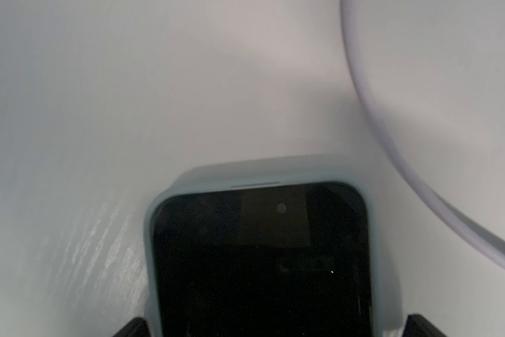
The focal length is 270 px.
Query: What would it take, sideways and vertically, for the arm to point at the phone located at <259, 253>?
Result: 0.2 in left, then 0.9 in up
Query: How far forward along the gripper's axis does the phone located at <259, 253> sit relative to the gripper's fingertips?
Result: About 0.2 in
